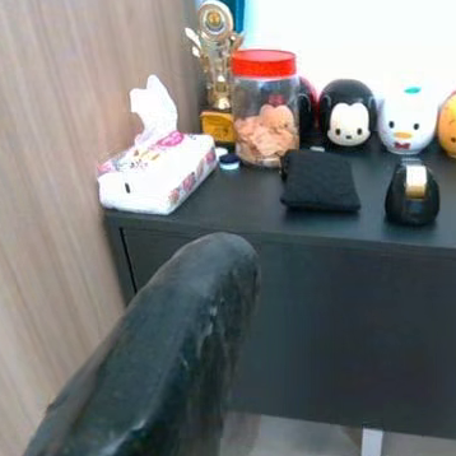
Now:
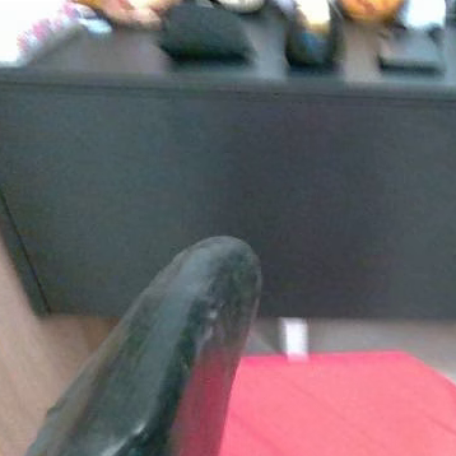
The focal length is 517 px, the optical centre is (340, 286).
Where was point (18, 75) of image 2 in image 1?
[167, 225]
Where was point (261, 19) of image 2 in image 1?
[367, 152]
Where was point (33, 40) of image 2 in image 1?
[182, 193]
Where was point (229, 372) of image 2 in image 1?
on the gripper
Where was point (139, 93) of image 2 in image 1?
[259, 243]
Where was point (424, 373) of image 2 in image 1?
out of view
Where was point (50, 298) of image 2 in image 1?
hidden
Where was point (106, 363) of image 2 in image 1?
on the gripper
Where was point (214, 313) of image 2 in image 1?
on the gripper
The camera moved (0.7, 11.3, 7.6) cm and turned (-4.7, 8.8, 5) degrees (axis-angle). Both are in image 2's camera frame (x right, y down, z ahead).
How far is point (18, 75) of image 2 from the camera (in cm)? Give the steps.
Match in image 1: (167, 225)
Lens distortion: small
Corrected for the turn = (167, 225) rotated by (4.7, -8.8, -5) degrees = (63, 196)
Parallax in y = 196 - 75 = 121 px
Pixels from centre = 196 - 286 = -90 px
Depth = (focal length × move down - pixels from centre × move ahead) / parallax = (517 × 11.3 - (-90) × 7.6) / 121 = (5842.1 - (-684)) / 121 = 6526.1 / 121 = 53.9 cm
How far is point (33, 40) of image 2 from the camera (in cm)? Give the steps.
Match in image 1: (182, 193)
Lens distortion: small
Corrected for the turn = (182, 193) rotated by (4.7, -8.8, -5) degrees = (76, 160)
Parallax in y = 160 - 40 = 120 px
Pixels from centre = 160 - 286 = -126 px
Depth = (focal length × move down - pixels from centre × move ahead) / parallax = (517 × 11.3 - (-126) × 7.6) / 120 = (5842.1 - (-957.6)) / 120 = 6799.7 / 120 = 56.7 cm
